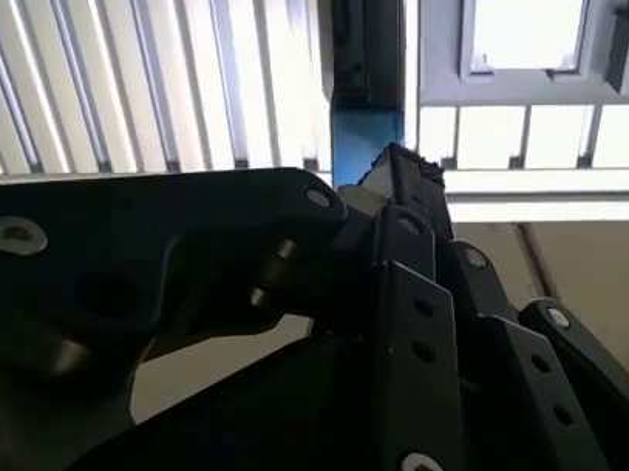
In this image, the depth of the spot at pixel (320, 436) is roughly 7.5 cm.
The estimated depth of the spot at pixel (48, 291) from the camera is 7.3 cm.
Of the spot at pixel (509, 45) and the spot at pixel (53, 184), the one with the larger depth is the spot at pixel (509, 45).
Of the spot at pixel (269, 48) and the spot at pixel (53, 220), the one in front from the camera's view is the spot at pixel (53, 220).
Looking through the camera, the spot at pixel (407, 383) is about 7.7 cm away.
